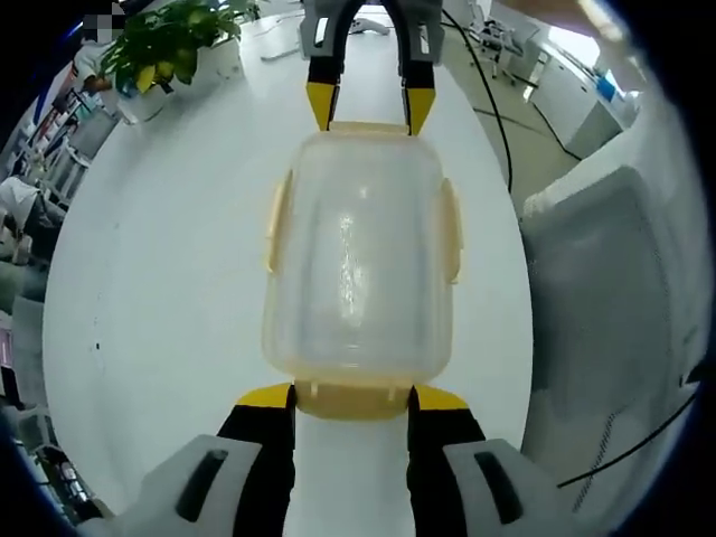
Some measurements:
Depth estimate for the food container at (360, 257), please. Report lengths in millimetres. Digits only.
173
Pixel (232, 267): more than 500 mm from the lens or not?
No
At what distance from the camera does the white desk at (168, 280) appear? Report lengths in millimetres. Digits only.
215
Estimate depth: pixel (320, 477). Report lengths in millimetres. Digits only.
158
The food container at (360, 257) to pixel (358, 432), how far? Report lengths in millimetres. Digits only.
146
